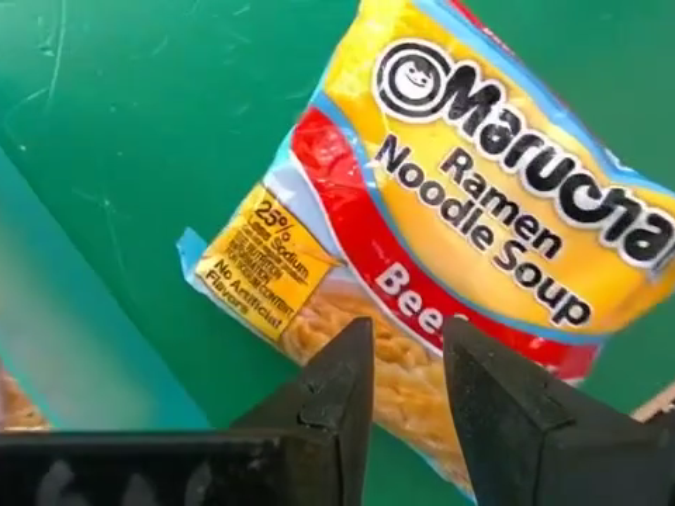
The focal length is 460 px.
Is the yellow Maruchan beef packet @ (478, 241) or the green table @ (125, 114) the nearer one?
1. the green table
2. the yellow Maruchan beef packet
Answer: 2
What depth does the camera see pixel (62, 190) at?
1. 83mm
2. 40mm
3. 19mm
4. 174mm
Answer: 4
Taking depth into account, what's the distance between the yellow Maruchan beef packet @ (478, 241) and the green table @ (125, 114)?
1. 136mm
2. 64mm
3. 30mm
Answer: 1
Quick one: depth of pixel (478, 391)?
1. 80mm
2. 39mm
3. 163mm
Answer: 1
Work out how far pixel (21, 148) is from pixel (159, 250).
1. 35mm
2. 64mm
3. 11mm
4. 19mm
Answer: 2
Distance, pixel (563, 59) to pixel (518, 339)?
1. 232mm
2. 109mm
3. 496mm
4. 1060mm
Answer: 2
distance from camera to pixel (21, 148)?
1. 175mm
2. 330mm
Answer: 1
